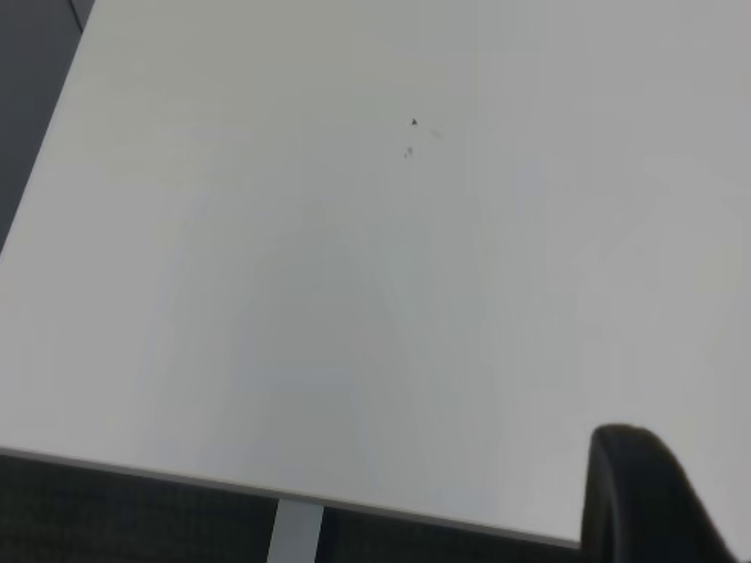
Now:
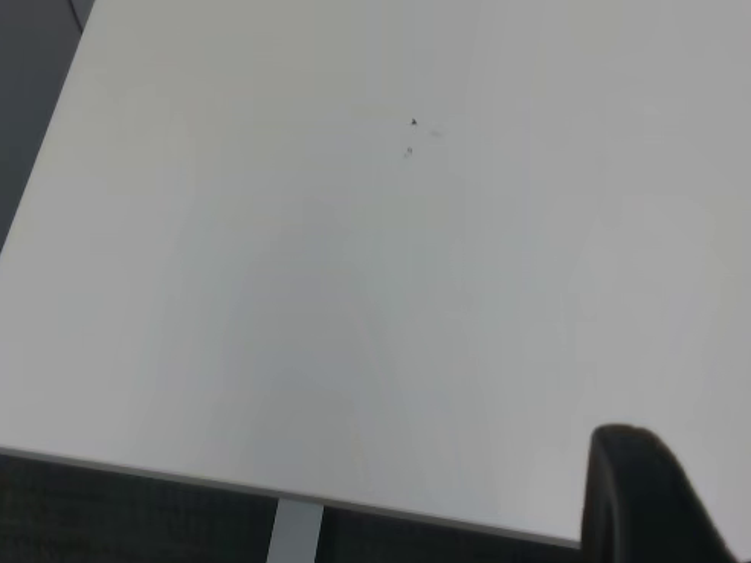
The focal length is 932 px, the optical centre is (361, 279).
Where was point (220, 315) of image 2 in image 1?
[220, 315]
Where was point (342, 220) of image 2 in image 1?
[343, 220]
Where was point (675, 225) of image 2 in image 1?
[676, 225]
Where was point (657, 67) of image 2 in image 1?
[658, 68]
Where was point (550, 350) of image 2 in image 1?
[551, 350]
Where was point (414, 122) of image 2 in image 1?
[414, 122]
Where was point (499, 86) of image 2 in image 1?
[500, 86]
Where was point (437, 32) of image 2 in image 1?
[437, 32]
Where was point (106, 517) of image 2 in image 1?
[106, 518]
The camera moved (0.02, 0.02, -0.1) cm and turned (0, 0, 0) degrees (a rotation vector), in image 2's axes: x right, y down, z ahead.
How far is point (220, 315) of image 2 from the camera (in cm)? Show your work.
Same point in image 1: (220, 315)
Lens distortion: small
Without the rotation = (220, 315) rotated by (0, 0, 0) degrees = (220, 315)
Shift in x = 220 - 220 = 0 px, too small to triangulate
Depth ≈ 52.1 cm
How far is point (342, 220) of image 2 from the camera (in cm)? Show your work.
Same point in image 1: (343, 220)
Lens distortion: small
Without the rotation = (343, 220) rotated by (0, 0, 0) degrees = (343, 220)
Shift in x = 343 - 342 = 1 px, too small to triangulate
Depth ≈ 54.6 cm
